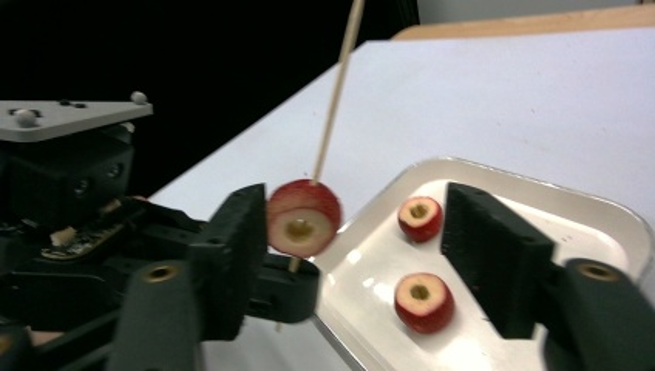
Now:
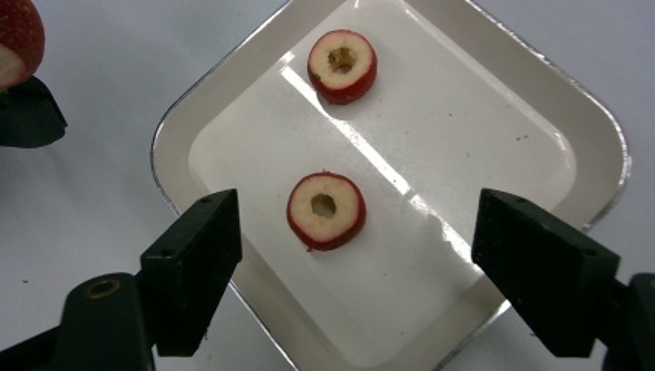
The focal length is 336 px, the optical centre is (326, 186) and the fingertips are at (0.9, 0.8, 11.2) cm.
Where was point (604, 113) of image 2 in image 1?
[617, 207]
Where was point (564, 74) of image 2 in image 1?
[571, 190]
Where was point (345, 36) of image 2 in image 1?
[419, 199]
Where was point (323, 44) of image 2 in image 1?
[406, 205]
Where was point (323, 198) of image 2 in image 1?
[418, 288]
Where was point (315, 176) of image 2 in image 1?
[411, 275]
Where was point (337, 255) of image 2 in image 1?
[438, 342]
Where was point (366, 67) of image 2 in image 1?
[435, 211]
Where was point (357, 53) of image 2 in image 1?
[428, 206]
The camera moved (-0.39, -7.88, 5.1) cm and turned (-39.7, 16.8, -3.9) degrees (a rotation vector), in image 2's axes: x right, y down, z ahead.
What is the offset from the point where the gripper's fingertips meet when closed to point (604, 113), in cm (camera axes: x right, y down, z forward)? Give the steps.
Same point in image 1: (617, 207)
Lens distortion: small
With the camera's turn undone = (617, 207) rotated by (39.7, -16.8, 3.9) degrees = (516, -19)
Shift in y = -19 - 113 = -132 px
Pixels from centre = -19 - 186 = -205 px
Depth = (focal length * move down - pixels from centre * move ahead) / shift = (336 * (-7.88) - (-205) * 5.1) / (-132) = (-2647.68 - (-1045.5)) / (-132) = -1602.18 / (-132) = 12.1 cm
Right of the camera = (x - centre x) * depth / focal length = (604 - 326) * 12.1 / 336 = 10.0 cm
Down from the camera = (y - centre y) * depth / focal length = (113 - 186) * 12.1 / 336 = -2.6 cm
Offset = (right, down, depth) - fingertips = (10.0, -2.6, 12.1) - (0.9, 0.8, 11.2) = (9.1, -3.4, 0.9) cm
Would closing now pinch that exact spot? no
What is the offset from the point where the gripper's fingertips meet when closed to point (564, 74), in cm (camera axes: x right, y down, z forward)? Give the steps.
Same point in image 1: (571, 190)
Lens distortion: small
With the camera's turn undone = (571, 190) rotated by (39.7, -16.8, 3.9) degrees = (486, -46)
Shift in y = -46 - 74 = -120 px
Pixels from centre = -46 - 186 = -232 px
Depth = (focal length * move down - pixels from centre * move ahead) / shift = (336 * (-7.88) - (-232) * 5.1) / (-120) = (-2647.68 - (-1183.2)) / (-120) = -1464.48 / (-120) = 12.2 cm
Right of the camera ≈ 8.8 cm
Down from the camera ≈ -4.1 cm
Offset = (right, down, depth) - fingertips = (8.8, -4.1, 12.2) - (0.9, 0.8, 11.2) = (7.9, -4.9, 1.0) cm
Would closing now pinch that exact spot? no
